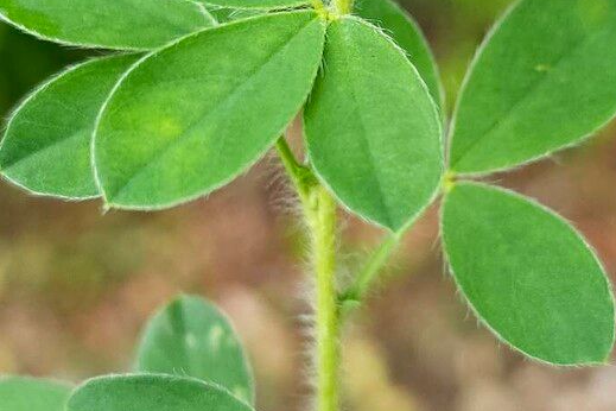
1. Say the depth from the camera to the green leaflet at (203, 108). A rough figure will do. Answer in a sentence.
The green leaflet at (203, 108) appears at a camera distance of 15cm.
